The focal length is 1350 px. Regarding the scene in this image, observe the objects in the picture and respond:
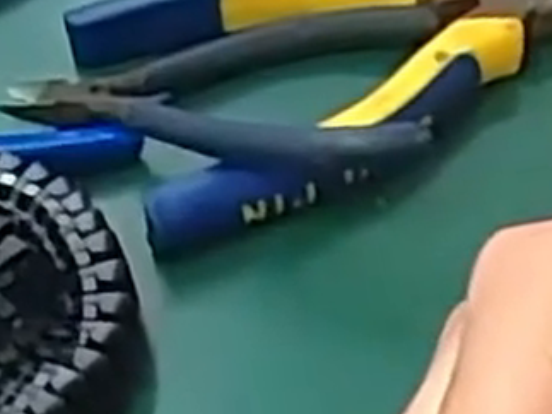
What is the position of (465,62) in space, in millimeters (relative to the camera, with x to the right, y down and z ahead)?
(50, -38, 355)

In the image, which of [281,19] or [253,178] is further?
[281,19]

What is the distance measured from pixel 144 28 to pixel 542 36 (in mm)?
111

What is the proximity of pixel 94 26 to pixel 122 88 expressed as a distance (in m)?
0.024

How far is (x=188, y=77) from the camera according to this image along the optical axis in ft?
1.217

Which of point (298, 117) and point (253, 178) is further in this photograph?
point (298, 117)

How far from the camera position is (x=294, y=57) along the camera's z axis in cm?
37.8

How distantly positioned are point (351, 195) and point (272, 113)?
5.0cm

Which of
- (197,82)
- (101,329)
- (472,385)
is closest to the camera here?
(472,385)

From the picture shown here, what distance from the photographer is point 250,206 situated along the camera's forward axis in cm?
33.2

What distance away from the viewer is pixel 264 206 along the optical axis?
333 millimetres

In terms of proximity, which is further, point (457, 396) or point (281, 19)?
point (281, 19)

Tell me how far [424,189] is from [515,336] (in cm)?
15.5

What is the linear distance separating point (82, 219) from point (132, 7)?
85 mm

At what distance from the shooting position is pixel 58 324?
0.978 ft

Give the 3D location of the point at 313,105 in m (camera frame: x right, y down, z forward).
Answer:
(0.011, -0.029, 0.380)

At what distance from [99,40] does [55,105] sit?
0.029 meters

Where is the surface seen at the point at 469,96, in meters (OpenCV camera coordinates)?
(0.052, -0.030, 0.364)

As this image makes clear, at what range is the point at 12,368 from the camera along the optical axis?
29.1 centimetres

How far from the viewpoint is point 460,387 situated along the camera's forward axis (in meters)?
0.195

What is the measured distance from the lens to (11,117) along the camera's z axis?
0.362 m

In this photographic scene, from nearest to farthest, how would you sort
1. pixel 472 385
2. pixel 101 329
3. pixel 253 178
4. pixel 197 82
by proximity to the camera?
pixel 472 385, pixel 101 329, pixel 253 178, pixel 197 82

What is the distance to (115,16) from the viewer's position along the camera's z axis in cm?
37.5
